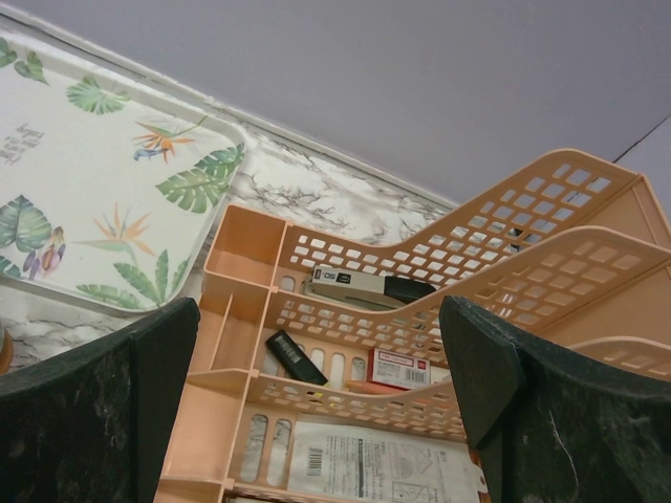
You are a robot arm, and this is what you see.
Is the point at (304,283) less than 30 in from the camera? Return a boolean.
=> True
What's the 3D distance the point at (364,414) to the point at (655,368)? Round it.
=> Approx. 9 in
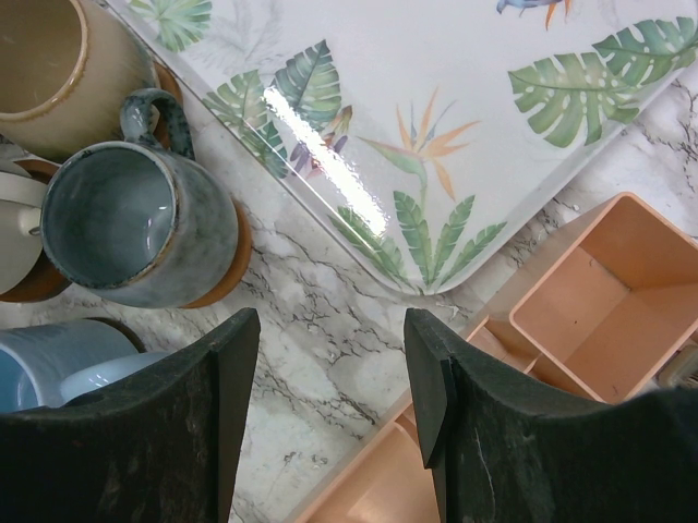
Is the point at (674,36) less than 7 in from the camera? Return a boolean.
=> False
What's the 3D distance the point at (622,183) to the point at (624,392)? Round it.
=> Approx. 6 in
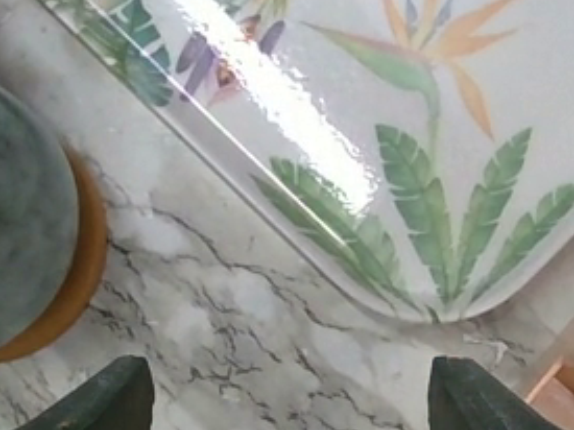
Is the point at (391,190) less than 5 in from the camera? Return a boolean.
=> False
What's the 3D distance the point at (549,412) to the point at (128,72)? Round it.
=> Approx. 8 in
